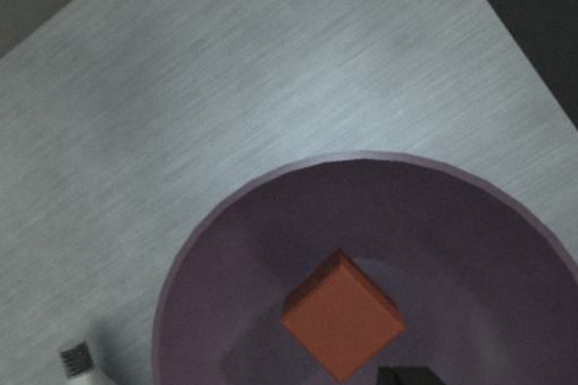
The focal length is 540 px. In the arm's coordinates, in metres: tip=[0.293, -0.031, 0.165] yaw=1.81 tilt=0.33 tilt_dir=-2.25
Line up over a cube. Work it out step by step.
Cube: at (341, 316)
Where the gripper would land: (258, 244)
Gap right in the picture ~ 0.035 m
Gap up in the picture ~ -0.021 m
Picture right, in the arm's axes = (cos(yaw), sin(yaw)) = (cos(1.81), sin(1.81)) = (-0.237, 0.972)
Picture up, in the arm's axes = (-sin(yaw), cos(yaw)) = (-0.972, -0.237)
Move = gap right * picture right + gap up * picture up = 0.035 * (-0.237, 0.972) + (-0.021) * (-0.972, -0.237) = (0.012, 0.039) m
Goal = tip + move = (0.293, -0.031) + (0.012, 0.039) = (0.305, 0.008) m
Length of the move = sqrt(0.012**2 + 0.039**2) = 0.041 m
Lined up before the move (within 0.02 m)? 0.041 >= 0.02, so no
